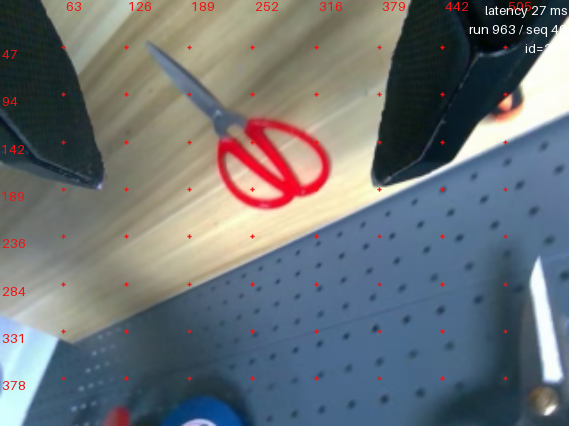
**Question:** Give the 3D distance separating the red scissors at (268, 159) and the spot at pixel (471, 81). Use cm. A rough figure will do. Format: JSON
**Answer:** {"estimate_cm": 26}

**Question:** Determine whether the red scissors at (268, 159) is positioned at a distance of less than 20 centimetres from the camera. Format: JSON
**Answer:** {"estimate": false}

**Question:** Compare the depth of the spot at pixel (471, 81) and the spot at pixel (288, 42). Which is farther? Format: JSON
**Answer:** {"estimate": "spot at pixel (288, 42)"}

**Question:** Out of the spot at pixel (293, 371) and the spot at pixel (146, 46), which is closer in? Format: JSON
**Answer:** {"estimate": "spot at pixel (146, 46)"}

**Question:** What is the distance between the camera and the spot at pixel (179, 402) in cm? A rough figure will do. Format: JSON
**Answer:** {"estimate_cm": 37}

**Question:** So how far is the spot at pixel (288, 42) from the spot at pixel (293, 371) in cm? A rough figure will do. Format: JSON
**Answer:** {"estimate_cm": 24}

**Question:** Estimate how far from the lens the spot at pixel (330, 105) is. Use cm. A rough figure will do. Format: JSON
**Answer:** {"estimate_cm": 28}

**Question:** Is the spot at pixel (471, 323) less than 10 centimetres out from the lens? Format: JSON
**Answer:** {"estimate": false}

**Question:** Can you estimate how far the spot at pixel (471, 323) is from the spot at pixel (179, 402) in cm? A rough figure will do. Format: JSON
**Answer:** {"estimate_cm": 27}

